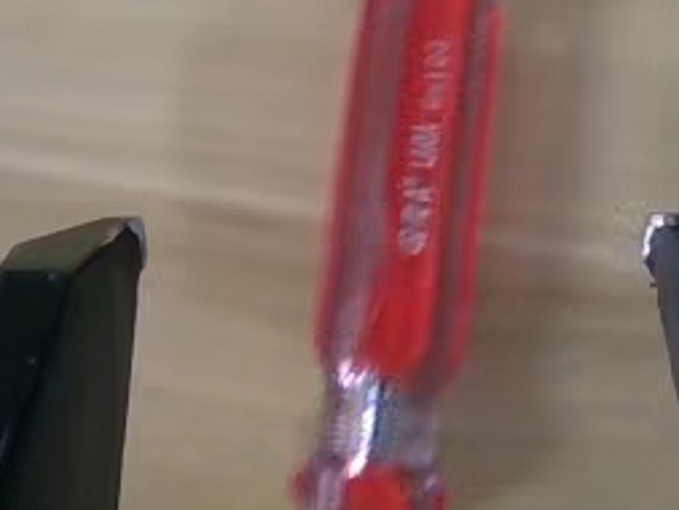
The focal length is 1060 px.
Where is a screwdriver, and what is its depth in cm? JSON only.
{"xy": [417, 116], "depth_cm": 16.7}
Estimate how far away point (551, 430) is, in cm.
16.9
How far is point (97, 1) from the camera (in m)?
0.188
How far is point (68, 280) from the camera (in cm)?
8.1
